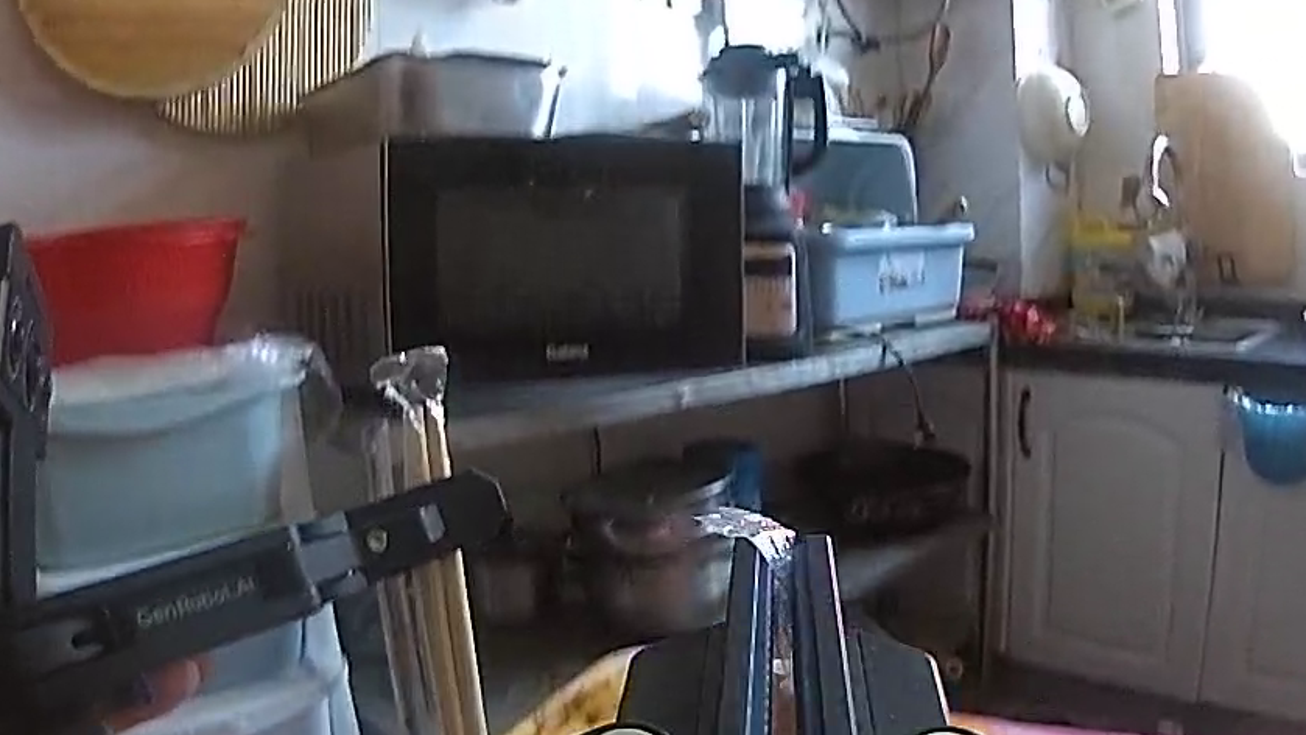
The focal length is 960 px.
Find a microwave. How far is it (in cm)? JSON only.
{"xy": [523, 257], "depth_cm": 94.8}
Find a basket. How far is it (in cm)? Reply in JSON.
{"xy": [151, 285], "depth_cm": 73.6}
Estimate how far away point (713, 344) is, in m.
1.044
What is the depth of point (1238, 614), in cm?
145.2
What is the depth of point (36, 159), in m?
0.852
